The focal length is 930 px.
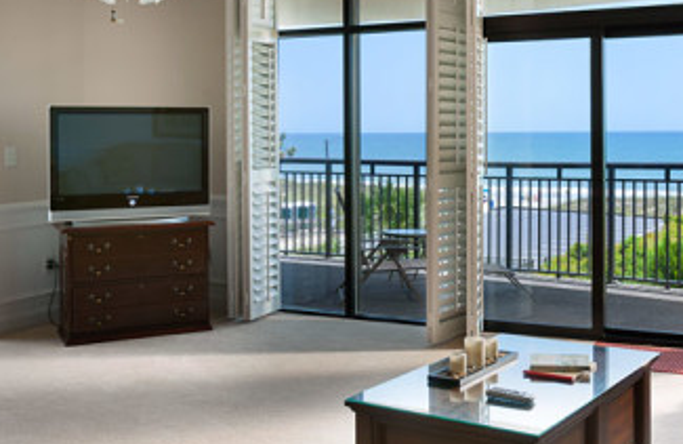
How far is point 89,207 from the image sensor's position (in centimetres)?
599

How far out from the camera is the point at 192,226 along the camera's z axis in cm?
606

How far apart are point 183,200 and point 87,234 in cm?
75

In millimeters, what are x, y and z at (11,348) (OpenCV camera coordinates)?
(-1927, 733, 5661)

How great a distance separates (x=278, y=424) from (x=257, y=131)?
2.74 metres

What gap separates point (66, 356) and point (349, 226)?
2.03 metres

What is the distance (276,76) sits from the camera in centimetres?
643

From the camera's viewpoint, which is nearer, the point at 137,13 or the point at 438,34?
the point at 438,34

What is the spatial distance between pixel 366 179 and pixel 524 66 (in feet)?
4.70

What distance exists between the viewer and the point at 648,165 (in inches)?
225

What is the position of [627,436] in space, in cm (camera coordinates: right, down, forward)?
(97, 72, 312)

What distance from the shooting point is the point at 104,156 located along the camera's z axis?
6.04 m

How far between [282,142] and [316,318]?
4.29 feet

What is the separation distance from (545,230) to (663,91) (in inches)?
54.9

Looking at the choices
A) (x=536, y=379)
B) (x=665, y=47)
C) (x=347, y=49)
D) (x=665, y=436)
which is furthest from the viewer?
(x=347, y=49)

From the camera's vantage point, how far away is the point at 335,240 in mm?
6821

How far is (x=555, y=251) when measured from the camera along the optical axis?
20.9 feet

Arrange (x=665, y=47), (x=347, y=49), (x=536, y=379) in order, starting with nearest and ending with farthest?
(x=536, y=379) → (x=665, y=47) → (x=347, y=49)

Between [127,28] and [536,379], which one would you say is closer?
[536,379]

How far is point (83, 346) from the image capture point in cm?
564

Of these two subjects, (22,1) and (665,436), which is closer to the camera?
(665,436)

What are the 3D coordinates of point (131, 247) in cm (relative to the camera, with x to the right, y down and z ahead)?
(-128, 15, 585)

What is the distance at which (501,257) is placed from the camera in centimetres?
648
